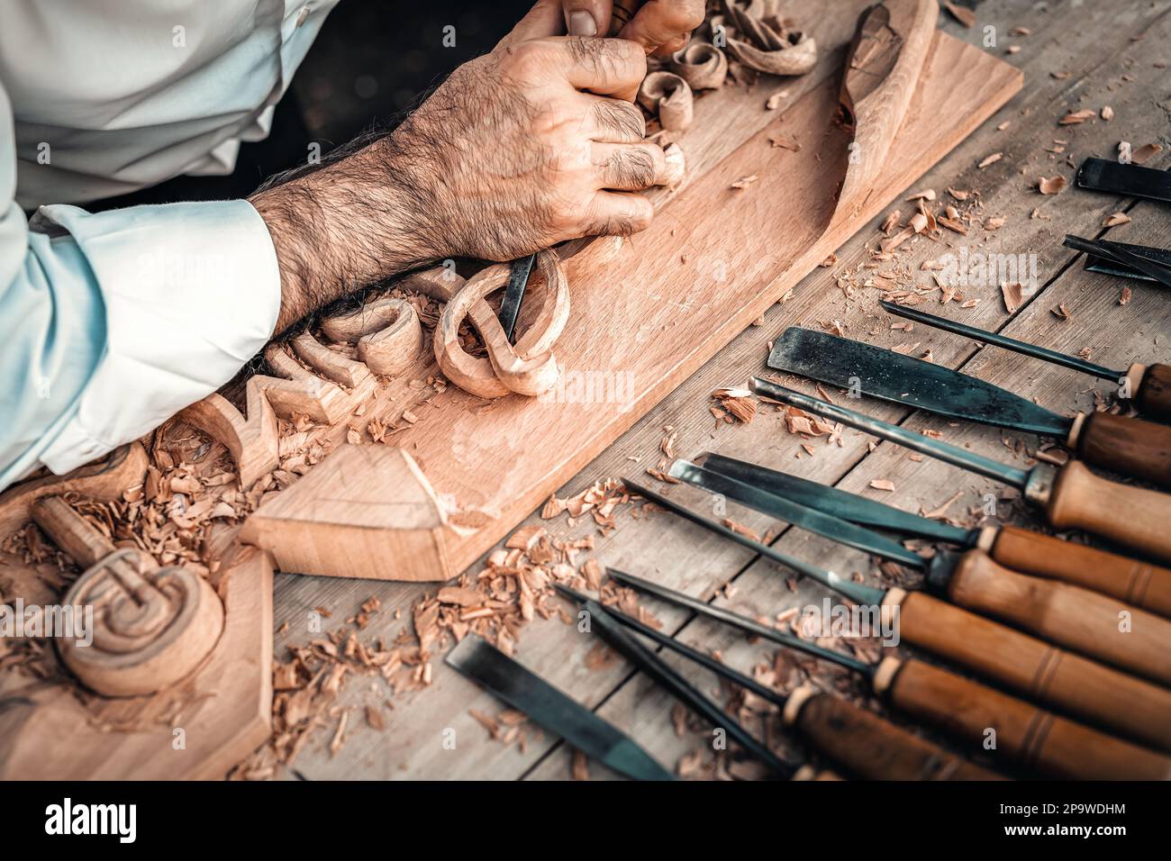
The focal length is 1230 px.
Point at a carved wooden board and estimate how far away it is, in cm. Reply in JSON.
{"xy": [684, 294], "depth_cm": 66.7}
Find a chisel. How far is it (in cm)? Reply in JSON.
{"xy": [831, 720], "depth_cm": 50.4}
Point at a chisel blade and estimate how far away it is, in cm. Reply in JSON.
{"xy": [909, 382], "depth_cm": 61.2}
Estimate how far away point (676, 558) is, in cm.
58.5
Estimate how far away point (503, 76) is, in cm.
67.0
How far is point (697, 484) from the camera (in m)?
0.594
